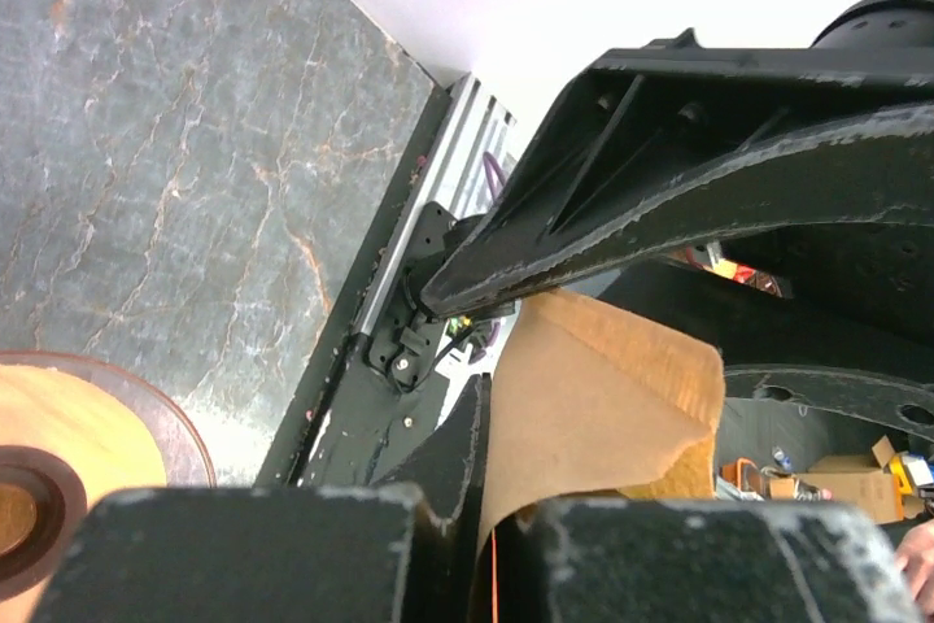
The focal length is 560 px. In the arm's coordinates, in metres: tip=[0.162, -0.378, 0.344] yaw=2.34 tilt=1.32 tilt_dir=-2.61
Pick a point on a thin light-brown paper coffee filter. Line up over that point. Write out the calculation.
Thin light-brown paper coffee filter: at (609, 388)
Where the gripper would land: (153, 459)
Gap right in the picture ≈ -0.012 m (as if seen from straight overhead; perspective puts the point's pixel right of the landing spot)
Gap up in the picture ≈ -0.011 m (as if seen from straight overhead; perspective puts the point's pixel above the landing spot)
Picture right, in the arm's axes = (cos(yaw), sin(yaw)) = (cos(2.34), sin(2.34)) = (-0.696, 0.718)
Picture up, in the arm's axes = (-sin(yaw), cos(yaw)) = (-0.718, -0.696)
Move = gap right · picture right + gap up · picture up = -0.012 · (-0.696, 0.718) + (-0.011) · (-0.718, -0.696) = (0.016, -0.001) m
New position = tip + move = (0.162, -0.378) + (0.016, -0.001) = (0.178, -0.379) m
Distance to move = √(0.016² + (-0.001)²) = 0.016 m
Lined up before the move (within 0.02 m)? 0.016 < 0.02, so yes
